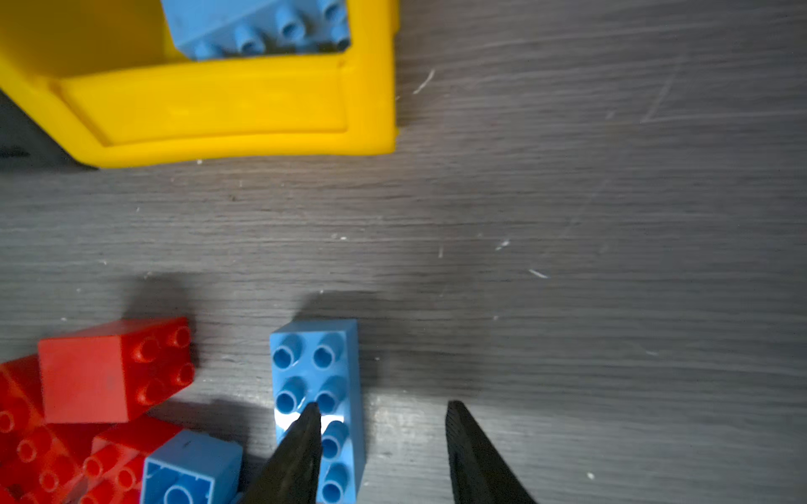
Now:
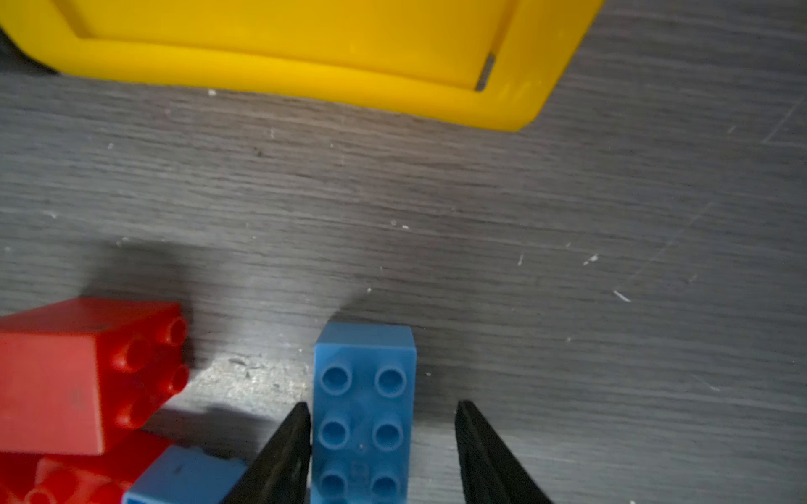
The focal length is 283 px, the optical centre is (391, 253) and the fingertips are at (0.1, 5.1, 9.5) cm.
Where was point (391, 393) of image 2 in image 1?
[323, 367]
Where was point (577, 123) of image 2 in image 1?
[469, 135]
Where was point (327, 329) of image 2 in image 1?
[288, 324]
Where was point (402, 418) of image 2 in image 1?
[338, 389]
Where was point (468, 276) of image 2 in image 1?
[399, 271]
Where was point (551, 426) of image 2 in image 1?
[494, 400]
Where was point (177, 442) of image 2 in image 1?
[189, 428]
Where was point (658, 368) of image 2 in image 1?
[588, 337]
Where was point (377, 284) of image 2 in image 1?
[327, 286]
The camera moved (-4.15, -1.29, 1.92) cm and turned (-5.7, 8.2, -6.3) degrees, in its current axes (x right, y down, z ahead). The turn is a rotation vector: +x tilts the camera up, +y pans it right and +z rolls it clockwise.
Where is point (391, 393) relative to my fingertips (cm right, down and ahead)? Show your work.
Match in image 1: (323, 367)
Lens distortion: small
Without the rotation = (323, 367) rotated by (5.7, -8.2, 6.3) degrees = (270, 330)
Disparity in x = 270 - 391 = -121 px
Pixels from centre = 270 - 391 = -121 px
Depth = (focal length * move right - pixels from centre * move ahead) / disparity = (283 * (-4.15) - (-121) * 1.92) / (-121) = (-1174.45 - (-232.32)) / (-121) = -942.13 / (-121) = 7.8 cm
Right of the camera: about 0.0 cm
Down from the camera: about 3.6 cm
From the fingertips = (right, down, depth) - fingertips = (0.0, 3.6, 7.8) - (0.1, 5.1, 9.5) = (-0.1, -1.5, -1.7) cm
Between the fingers? no
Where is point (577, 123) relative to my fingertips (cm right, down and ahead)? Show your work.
Match in image 1: (469, 135)
Lens distortion: small
Without the rotation = (469, 135) rotated by (5.7, -8.2, 6.3) degrees = (443, 112)
Disparity in x = 443 - 577 = -134 px
Pixels from centre = 443 - 391 = 52 px
Depth = (focal length * move right - pixels from centre * move ahead) / disparity = (283 * (-4.15) - 52 * 1.92) / (-134) = (-1174.45 - 99.84) / (-134) = -1274.29 / (-134) = 9.5 cm
Right of the camera: about 6.3 cm
Down from the camera: about -4.1 cm
From the fingertips = (right, down, depth) - fingertips = (6.3, -4.1, 9.5) - (0.1, 5.1, 9.5) = (6.2, -9.2, 0.0) cm
Between the fingers? no
